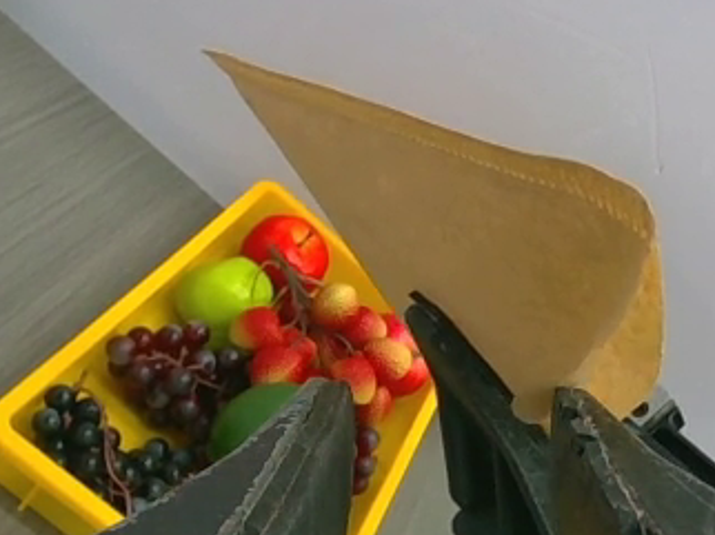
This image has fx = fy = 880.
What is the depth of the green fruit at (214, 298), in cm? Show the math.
Actual size: about 6.7 cm
Edges: (189, 321), (255, 265)
Size in pixels = sqrt((255 - 189)^2 + (321 - 265)^2) = 87 px
Distance = focal length * actual size / size in pixels = 880 * 6.7 / 87 = 67.8 cm
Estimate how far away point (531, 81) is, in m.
0.744
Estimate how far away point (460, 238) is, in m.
0.180
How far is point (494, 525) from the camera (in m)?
0.246
